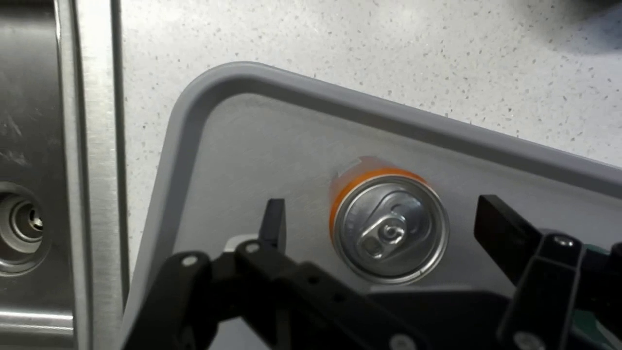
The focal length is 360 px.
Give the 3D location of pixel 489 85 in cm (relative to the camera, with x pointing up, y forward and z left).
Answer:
(6.5, 25.9, -12.7)

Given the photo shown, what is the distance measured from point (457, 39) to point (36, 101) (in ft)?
1.349

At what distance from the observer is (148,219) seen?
0.863 ft

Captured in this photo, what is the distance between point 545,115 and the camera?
10.22 inches

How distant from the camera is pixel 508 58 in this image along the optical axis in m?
0.256

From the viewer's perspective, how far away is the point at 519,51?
0.839 feet

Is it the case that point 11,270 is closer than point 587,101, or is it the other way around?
point 587,101

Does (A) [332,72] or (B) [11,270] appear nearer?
(A) [332,72]

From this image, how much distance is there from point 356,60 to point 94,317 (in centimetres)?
28.8

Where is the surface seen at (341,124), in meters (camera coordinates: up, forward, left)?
(0.037, 0.261, -0.020)

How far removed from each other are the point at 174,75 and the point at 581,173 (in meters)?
0.302

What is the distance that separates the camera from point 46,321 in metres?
0.382

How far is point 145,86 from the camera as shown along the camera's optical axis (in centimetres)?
26.8

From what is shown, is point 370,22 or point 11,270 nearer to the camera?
point 370,22

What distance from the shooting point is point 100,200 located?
0.908 ft

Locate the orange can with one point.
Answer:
[391, 230]

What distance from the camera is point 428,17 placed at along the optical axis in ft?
0.838
